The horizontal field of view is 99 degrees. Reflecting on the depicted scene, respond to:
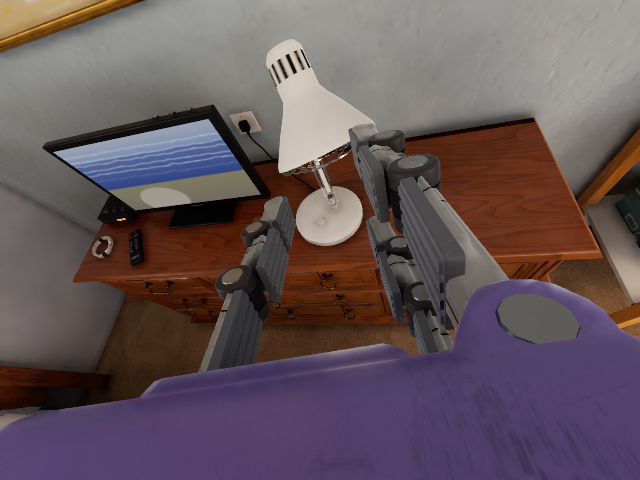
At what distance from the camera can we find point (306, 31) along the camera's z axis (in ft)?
2.352

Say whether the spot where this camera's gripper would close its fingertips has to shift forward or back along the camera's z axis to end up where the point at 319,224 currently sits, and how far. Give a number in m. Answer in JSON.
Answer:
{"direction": "forward", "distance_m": 0.667}

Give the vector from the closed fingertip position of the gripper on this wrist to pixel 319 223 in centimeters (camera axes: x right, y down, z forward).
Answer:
(-0.5, -3.7, 66.3)

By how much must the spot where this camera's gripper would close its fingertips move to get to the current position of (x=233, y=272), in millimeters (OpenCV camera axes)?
(-37, 24, -41)

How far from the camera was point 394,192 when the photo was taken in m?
0.082

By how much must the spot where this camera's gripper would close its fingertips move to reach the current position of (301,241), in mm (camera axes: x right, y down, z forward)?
(-61, 16, 711)

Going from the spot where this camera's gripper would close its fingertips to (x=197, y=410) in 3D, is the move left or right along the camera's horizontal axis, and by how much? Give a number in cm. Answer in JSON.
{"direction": "left", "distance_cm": 1.8}

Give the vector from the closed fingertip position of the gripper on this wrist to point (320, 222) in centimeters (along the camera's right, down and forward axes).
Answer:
(-0.2, -4.0, 66.3)

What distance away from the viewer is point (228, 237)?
944mm

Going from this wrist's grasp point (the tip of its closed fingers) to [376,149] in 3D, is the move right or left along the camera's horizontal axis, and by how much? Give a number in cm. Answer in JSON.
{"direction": "right", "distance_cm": 1.7}

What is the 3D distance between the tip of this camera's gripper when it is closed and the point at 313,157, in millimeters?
283

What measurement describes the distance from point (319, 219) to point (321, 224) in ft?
0.053

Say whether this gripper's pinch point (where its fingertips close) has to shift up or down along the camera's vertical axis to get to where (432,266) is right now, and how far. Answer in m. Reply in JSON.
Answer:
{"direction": "down", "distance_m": 0.017}

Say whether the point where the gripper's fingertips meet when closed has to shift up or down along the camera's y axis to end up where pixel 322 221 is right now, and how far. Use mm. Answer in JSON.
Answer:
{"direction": "up", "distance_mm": 43}

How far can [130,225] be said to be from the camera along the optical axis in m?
1.109

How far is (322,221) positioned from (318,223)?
1.3 cm

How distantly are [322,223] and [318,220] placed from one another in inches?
0.58

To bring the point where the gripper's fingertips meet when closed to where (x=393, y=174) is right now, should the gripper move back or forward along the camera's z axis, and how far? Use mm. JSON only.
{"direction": "back", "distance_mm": 68}

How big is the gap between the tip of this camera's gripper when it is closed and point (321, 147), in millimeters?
283

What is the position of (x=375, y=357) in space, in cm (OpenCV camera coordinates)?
(0.8, 1.7, 4.0)
